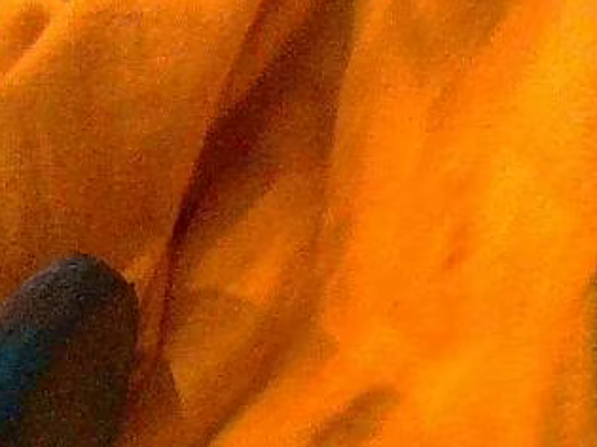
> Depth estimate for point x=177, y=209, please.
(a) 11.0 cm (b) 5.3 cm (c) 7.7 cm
(a) 11.0 cm
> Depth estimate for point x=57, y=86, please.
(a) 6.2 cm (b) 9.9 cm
(b) 9.9 cm
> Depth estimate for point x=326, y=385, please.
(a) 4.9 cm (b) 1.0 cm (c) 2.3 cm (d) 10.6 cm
(d) 10.6 cm
